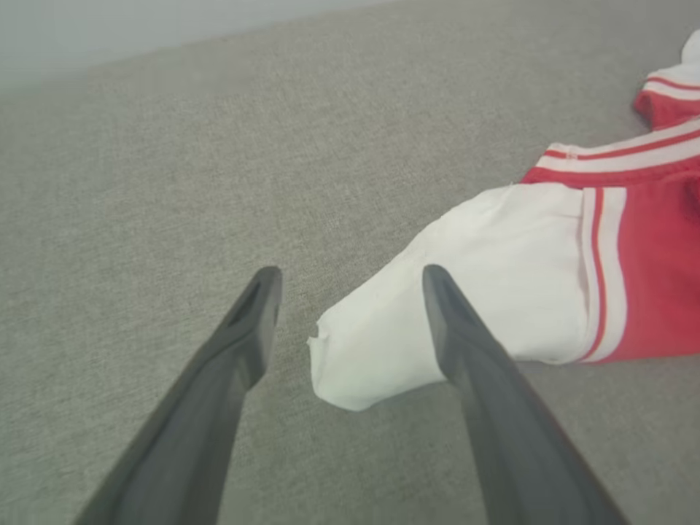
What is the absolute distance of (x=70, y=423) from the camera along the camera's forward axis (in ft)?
0.506

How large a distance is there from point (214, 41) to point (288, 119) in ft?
0.425

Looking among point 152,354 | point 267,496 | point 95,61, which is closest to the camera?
point 267,496

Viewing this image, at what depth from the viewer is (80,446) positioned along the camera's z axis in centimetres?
15.0

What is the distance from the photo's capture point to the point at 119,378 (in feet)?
0.531

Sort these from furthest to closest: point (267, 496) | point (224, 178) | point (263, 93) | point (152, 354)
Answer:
point (263, 93) → point (224, 178) → point (152, 354) → point (267, 496)

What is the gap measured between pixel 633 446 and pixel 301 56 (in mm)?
323

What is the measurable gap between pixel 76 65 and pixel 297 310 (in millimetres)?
329

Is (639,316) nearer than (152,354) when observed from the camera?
Yes

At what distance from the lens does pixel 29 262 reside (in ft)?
0.633

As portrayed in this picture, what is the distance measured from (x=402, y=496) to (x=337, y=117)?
0.703 ft

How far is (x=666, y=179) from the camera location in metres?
0.152

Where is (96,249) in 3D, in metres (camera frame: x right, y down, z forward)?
(-0.137, -0.007, 0.194)

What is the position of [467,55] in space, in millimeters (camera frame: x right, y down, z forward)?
(93, -164, 270)

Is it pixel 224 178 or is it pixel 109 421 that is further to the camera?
pixel 224 178

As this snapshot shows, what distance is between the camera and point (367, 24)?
12.02 inches

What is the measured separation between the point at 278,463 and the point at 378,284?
8.7 cm

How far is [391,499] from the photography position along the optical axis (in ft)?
0.466

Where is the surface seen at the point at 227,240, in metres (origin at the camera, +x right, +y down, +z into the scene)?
(-0.066, -0.012, 0.192)

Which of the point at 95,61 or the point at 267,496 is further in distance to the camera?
the point at 95,61

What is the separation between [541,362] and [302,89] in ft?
0.756

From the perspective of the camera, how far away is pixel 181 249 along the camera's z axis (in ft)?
0.627

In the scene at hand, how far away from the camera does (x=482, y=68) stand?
10.24 inches
